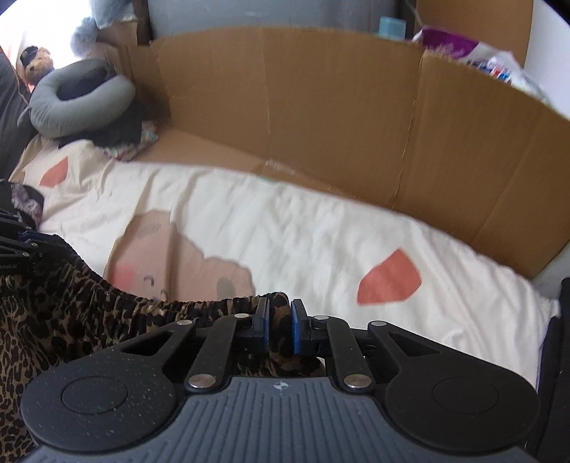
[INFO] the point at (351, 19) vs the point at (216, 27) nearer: the point at (351, 19)
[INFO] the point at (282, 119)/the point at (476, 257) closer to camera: the point at (476, 257)
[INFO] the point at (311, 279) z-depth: 25.9 centimetres
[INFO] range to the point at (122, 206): 34.0 centimetres
